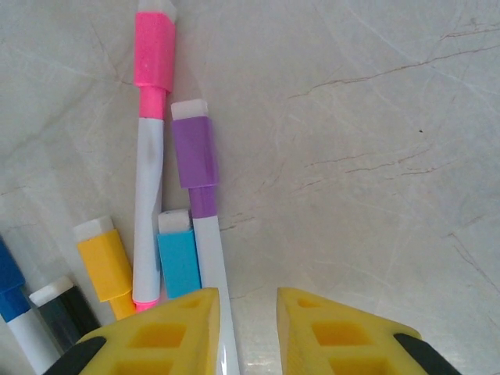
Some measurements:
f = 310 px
Question: Is a leftward move in the image the correct choice for getting from the purple cap at pixel [193, 133] to the blue cap at pixel [14, 305]?
Answer: yes

Question: Turned upside down, would this picture show the blue cap at pixel [14, 305] on the gripper's left?
Answer: no

Question: Suppose a haze effect is added that grows stronger toward the bottom of the picture; which of the purple cap at pixel [193, 133] or the blue cap at pixel [14, 305] looks hazier?
Answer: the blue cap

